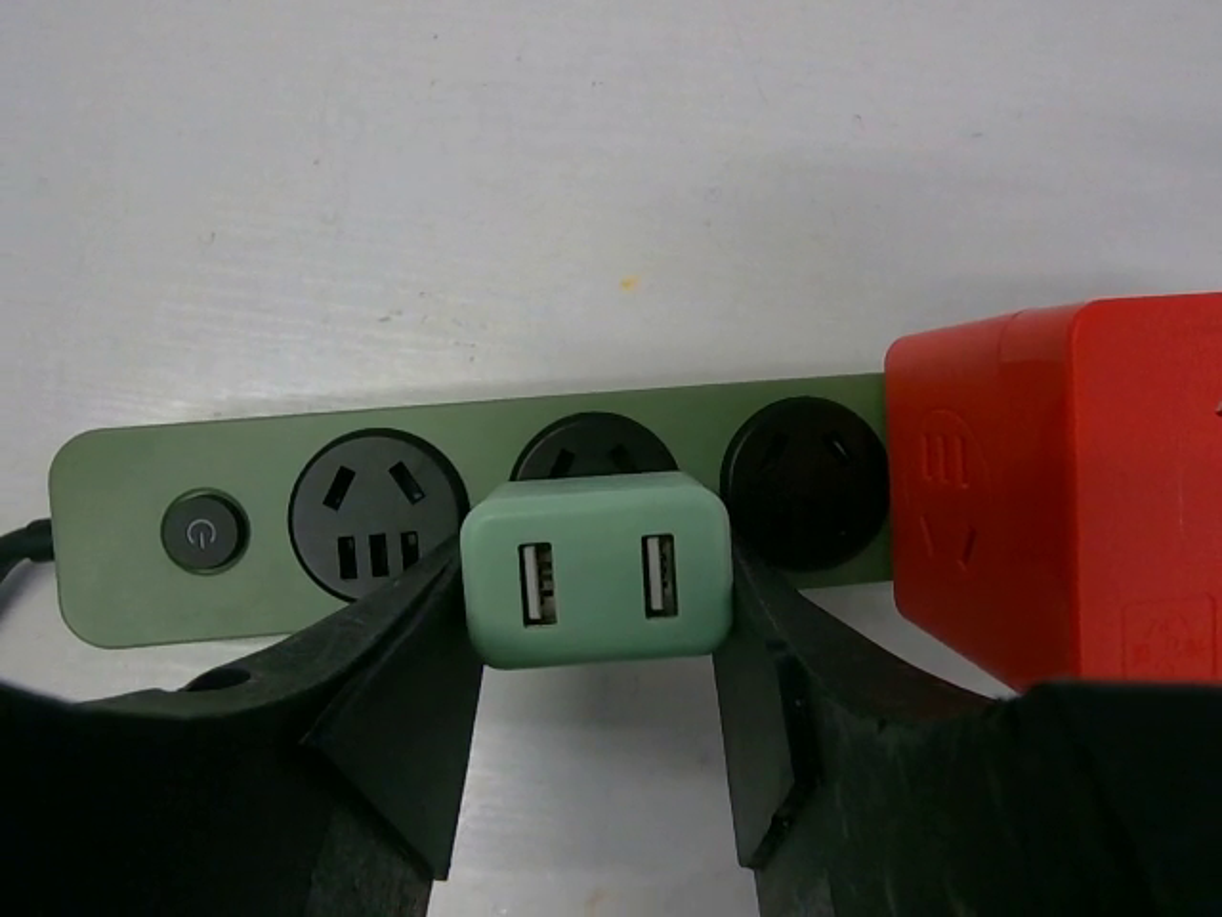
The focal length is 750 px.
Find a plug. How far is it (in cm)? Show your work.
Pixel: (596, 574)
Opposite edges: (462, 579), (731, 559)
Size in the image = √((731 - 462)² + (579 - 559)²) = 270 px
Actual size ≈ 4.1 cm
Distance = focal length × actual size / size in the image = 750 × 4.1 / 270 = 11.4 cm
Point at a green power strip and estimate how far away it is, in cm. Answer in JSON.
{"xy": [249, 526], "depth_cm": 15.6}
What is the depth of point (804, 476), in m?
0.155
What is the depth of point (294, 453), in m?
0.157
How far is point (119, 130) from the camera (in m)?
0.180
